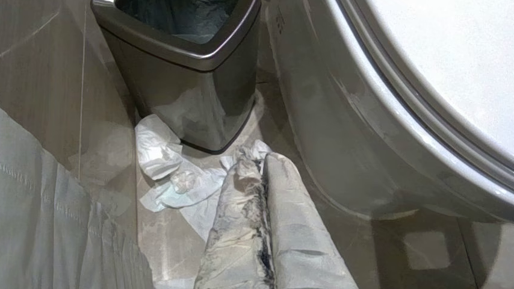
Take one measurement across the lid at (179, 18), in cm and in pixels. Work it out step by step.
Real size ~ 22.7 cm
Endpoints: (96, 18), (255, 18)
Size in the image = 255 - 96 = 159 px
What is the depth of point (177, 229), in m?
0.74
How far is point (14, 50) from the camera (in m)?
0.37
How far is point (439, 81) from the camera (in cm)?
32.1
